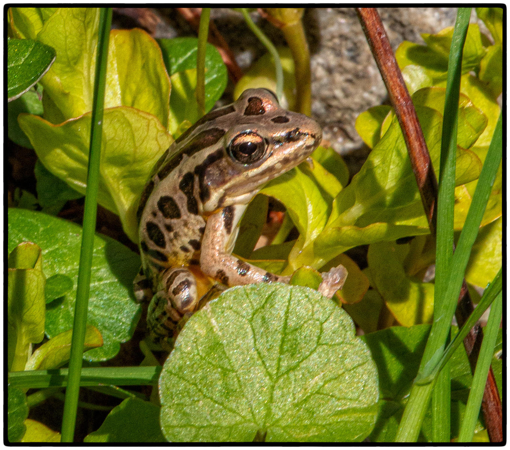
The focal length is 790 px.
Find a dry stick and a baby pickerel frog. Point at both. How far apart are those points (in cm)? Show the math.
Dry stick: at (427, 197), depth ≈ 11.2 cm
Baby pickerel frog: at (213, 206), depth ≈ 14.4 cm
Difference in the image plane ≈ 3.2 cm
Depth difference = 14.4 - 11.2 = 3.2 cm
Straight-line distance = √(difference in the image plane² + depth difference²) = √(3.2² + 3.2²) = 4.5 cm
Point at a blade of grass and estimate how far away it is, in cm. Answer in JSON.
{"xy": [88, 230], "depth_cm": 10.8}
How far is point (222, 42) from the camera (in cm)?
16.6
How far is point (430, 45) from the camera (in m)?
0.14
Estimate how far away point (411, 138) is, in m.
0.11
